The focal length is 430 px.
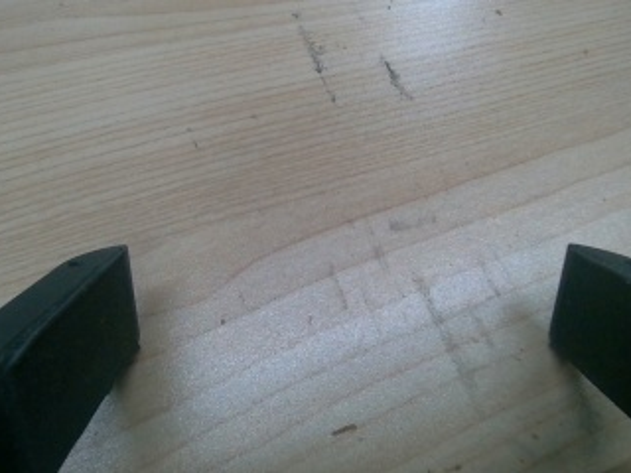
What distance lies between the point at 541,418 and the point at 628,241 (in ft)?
0.17

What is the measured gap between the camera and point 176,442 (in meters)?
0.09

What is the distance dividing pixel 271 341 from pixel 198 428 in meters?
0.02

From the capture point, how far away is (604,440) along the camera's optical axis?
0.09 m

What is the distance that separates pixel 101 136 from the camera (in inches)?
4.72

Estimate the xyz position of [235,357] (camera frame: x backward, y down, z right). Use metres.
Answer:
(-0.094, 0.027, -0.018)

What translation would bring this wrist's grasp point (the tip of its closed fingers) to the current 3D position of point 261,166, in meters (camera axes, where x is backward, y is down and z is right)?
(-0.004, -0.026, -0.021)

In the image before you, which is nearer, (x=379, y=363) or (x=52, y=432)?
(x=52, y=432)

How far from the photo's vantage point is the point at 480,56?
0.14 m

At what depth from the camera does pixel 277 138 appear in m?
0.12

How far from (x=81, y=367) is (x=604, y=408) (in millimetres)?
103

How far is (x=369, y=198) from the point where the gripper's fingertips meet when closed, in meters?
0.02

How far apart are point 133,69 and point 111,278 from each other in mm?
85

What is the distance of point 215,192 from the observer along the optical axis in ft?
0.37

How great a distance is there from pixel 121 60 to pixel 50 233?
6.2 cm

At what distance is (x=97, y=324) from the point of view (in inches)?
2.77

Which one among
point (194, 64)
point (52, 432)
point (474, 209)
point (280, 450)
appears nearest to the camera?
point (52, 432)

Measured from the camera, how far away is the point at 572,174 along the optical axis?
119 mm

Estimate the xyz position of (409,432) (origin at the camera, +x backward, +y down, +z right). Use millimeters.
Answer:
(-89, 41, 19)

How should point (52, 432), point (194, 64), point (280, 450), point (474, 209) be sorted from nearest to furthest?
1. point (52, 432)
2. point (280, 450)
3. point (474, 209)
4. point (194, 64)

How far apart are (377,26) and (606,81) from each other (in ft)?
0.24

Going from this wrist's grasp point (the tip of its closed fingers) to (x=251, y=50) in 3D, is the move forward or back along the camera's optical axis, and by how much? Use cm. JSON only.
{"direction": "forward", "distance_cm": 2.3}

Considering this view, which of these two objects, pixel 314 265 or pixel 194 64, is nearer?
pixel 314 265

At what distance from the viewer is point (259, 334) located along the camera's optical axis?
0.10 metres

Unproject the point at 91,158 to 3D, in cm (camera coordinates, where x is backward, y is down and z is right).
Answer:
(-11.6, -2.2, -6.3)

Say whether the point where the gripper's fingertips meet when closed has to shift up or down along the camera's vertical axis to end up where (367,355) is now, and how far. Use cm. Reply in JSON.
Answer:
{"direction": "down", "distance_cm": 2.0}

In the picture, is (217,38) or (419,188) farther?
(217,38)
